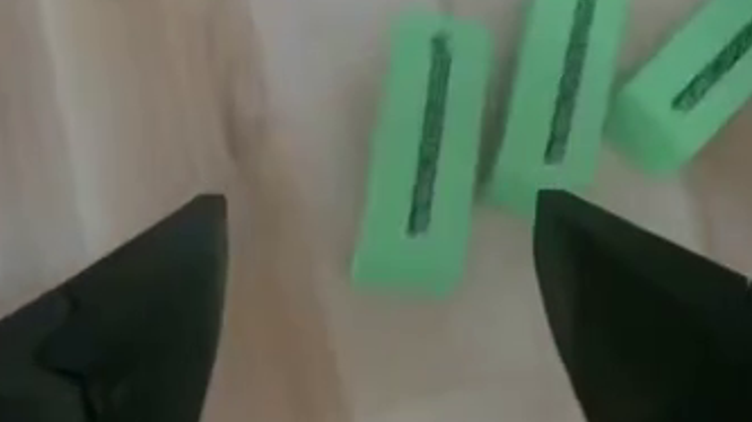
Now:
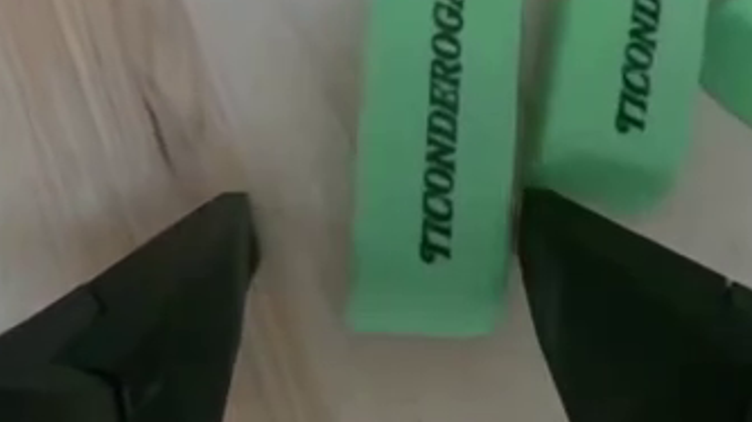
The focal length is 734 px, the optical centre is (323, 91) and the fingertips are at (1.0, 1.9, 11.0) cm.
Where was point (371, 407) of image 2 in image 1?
[362, 354]
